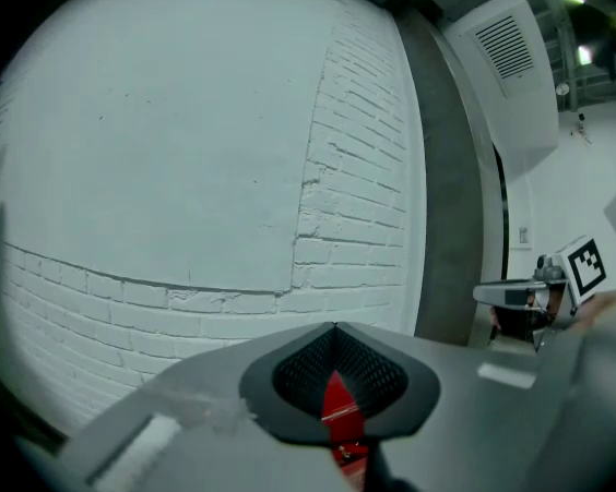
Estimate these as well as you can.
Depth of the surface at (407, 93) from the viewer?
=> About 18.8 inches.
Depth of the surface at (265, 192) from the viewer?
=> About 13.7 inches.
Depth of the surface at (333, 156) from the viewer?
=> About 15.6 inches.
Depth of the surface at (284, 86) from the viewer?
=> About 13.2 inches.
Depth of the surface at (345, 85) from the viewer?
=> About 15.5 inches.
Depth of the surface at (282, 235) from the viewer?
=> About 14.3 inches.
